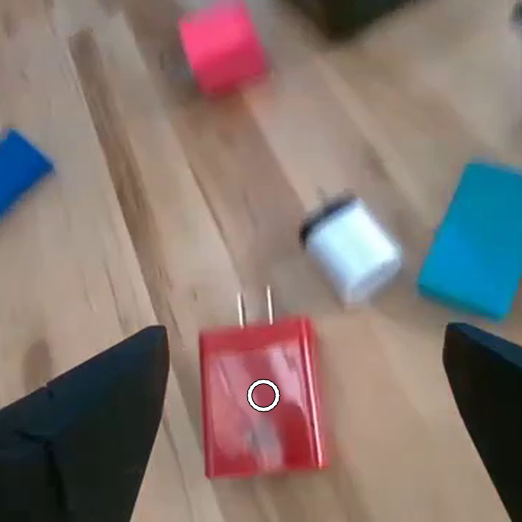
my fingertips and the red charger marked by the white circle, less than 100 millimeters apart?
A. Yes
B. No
A.

